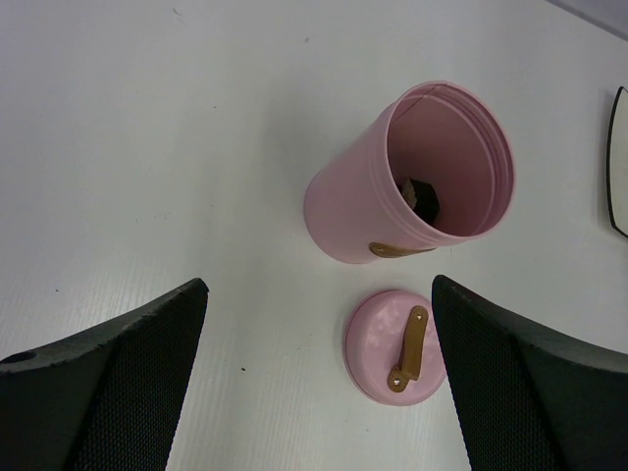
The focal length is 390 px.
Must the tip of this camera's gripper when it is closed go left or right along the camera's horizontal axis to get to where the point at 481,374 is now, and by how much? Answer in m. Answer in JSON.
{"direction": "right", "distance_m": 0.045}

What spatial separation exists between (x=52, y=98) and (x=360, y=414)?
15.00 inches

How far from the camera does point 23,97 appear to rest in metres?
0.305

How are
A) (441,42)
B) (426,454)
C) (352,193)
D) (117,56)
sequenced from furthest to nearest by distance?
(441,42), (426,454), (117,56), (352,193)

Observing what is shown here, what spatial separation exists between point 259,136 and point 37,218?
0.637 ft

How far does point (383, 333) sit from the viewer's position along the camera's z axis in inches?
13.85

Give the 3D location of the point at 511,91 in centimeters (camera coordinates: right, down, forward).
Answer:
(24.9, -18.8, 49.5)

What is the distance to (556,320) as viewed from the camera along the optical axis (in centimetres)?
45.3

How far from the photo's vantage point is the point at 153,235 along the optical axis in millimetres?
321

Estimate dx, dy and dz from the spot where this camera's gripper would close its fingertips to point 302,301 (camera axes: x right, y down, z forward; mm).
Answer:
(-14, 41, 205)

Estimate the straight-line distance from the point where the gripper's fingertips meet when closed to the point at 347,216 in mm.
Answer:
148

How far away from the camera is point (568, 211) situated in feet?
1.614

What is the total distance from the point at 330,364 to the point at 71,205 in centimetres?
25.7

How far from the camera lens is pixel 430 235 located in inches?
9.48

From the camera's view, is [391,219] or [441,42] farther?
[441,42]

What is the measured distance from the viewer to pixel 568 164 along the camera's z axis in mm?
507

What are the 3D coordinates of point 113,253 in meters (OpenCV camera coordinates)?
(-0.166, 0.013, 0.309)

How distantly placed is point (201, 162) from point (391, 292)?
0.213m

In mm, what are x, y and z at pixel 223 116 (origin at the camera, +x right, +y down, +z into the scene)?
(-90, -113, 358)

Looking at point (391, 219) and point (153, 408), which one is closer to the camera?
point (153, 408)

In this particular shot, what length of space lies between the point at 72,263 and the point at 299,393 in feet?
0.708

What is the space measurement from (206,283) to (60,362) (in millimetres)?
262

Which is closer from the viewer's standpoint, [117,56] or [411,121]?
[411,121]

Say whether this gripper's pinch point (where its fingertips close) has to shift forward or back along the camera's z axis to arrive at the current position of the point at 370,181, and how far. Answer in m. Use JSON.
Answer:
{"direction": "forward", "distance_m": 0.098}

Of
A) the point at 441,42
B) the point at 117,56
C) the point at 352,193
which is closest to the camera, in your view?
the point at 352,193

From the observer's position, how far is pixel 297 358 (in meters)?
0.344

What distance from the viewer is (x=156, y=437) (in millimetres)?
105
